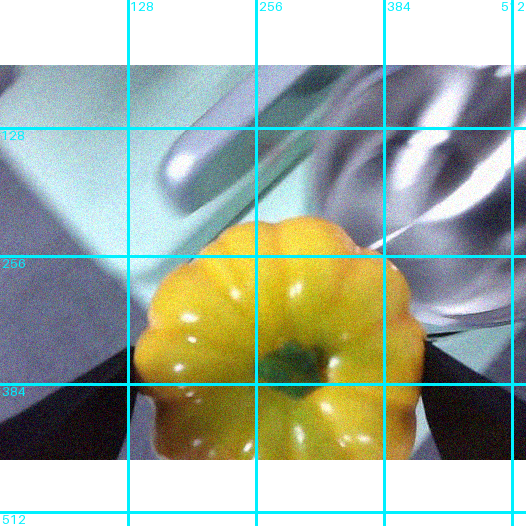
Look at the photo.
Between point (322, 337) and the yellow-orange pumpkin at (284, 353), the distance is 1.0 cm.
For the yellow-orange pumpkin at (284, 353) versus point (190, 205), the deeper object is point (190, 205).
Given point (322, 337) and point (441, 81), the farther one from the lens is point (441, 81).
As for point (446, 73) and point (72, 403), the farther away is point (446, 73).
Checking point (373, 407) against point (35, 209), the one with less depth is point (373, 407).
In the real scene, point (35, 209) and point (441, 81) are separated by 32.1 cm, point to point.
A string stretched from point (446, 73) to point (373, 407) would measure 22.0 cm.
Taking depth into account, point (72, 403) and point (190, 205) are 18.9 cm apart.
